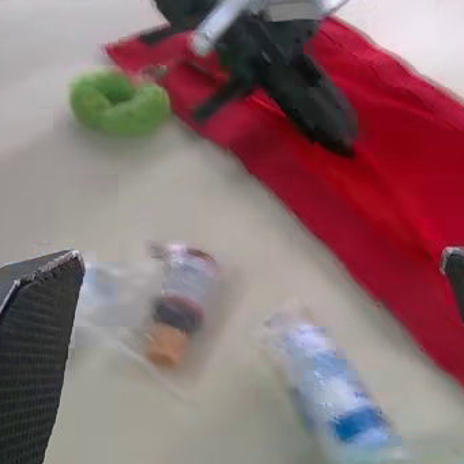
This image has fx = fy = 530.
Prompt: If the camera pans right, will the green ball drift toward the middle of the frame?
Response: No

Prompt: Scanning this image left to right, as in English, would you reach the green ball after or before the centre?
Response: Before

